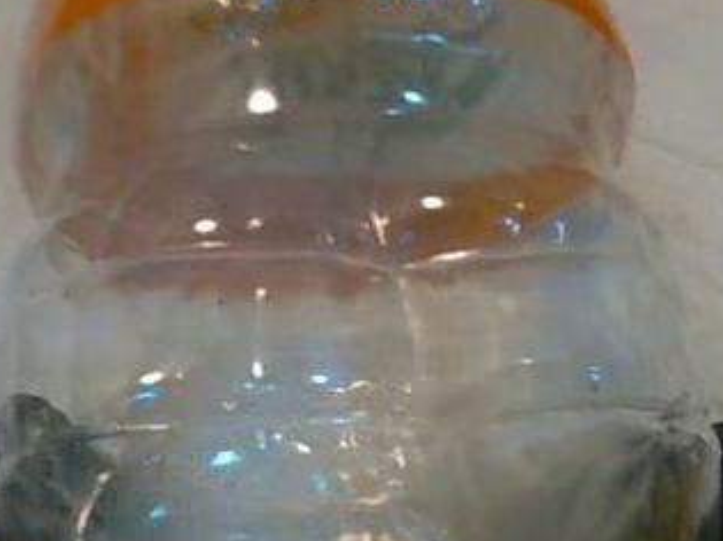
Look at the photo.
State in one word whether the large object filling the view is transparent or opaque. Transparent
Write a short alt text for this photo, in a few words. Close-up of shiny, see-through material
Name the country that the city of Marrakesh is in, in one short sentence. Marrakesh is in Morocco.
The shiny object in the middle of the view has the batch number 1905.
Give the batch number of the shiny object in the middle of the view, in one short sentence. Its batch number is 1905.
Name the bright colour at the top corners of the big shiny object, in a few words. Orange
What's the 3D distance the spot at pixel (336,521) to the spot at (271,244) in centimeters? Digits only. 2.4
